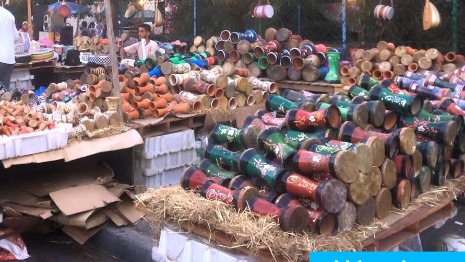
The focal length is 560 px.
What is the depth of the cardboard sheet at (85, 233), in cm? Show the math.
Opposite edges: (61, 227), (105, 225)
Physical span ≈ 37.2 cm
Span in the image = √((105 − 61)² + (227 − 225)²) = 44 px
Distance = focal length × physical span / span in the image = 560 × 37.2 / 44 = 473.5 cm
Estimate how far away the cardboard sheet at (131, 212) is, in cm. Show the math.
Opposite edges: (118, 201), (139, 221)
Physical span ≈ 24.1 cm
Span in the image = √((139 − 118)² + (221 − 201)²) = 29 px
Distance = focal length × physical span / span in the image = 560 × 24.1 / 29 = 465.4 cm
